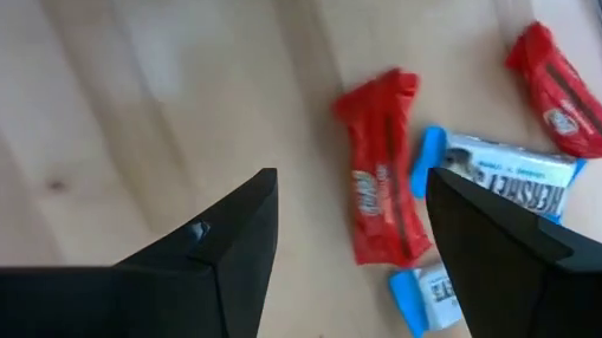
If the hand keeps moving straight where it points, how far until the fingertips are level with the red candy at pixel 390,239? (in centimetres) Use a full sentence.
To be level with the red candy at pixel 390,239, the gripper must still advance 3.8 cm.
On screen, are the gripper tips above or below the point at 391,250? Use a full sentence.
The gripper tips appear above the point at 391,250 in the frame.
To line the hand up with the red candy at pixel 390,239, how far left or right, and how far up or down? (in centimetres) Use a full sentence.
The end effector points straight at the red candy at pixel 390,239 after shifting 1.6 cm right and 4.7 cm down.
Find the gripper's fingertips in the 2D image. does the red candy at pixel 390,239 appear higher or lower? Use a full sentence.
In the 2D image, the red candy at pixel 390,239 appears lower than the gripper's fingertips.
